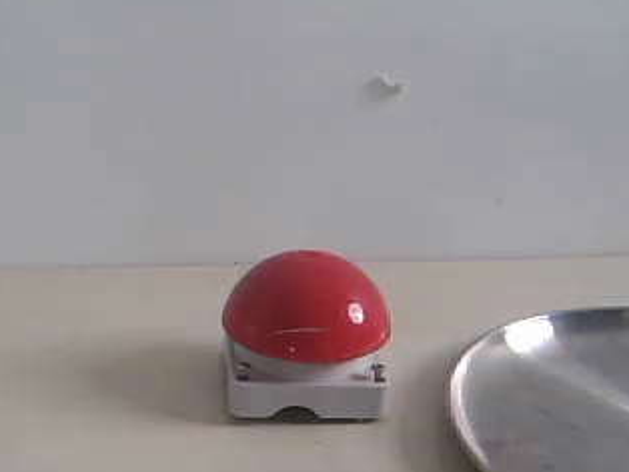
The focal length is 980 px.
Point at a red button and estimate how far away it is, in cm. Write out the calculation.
Location: (305, 307)
Edge pixels: (225, 307), (385, 307)
Size in pixels = 385 - 225 = 160 px
Actual size: about 8.8 cm
Depth = focal length * actual size / size in pixels = 980 * 8.8 / 160 = 53.9 cm
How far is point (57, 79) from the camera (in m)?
0.672
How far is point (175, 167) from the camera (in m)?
0.711
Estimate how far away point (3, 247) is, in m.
0.734
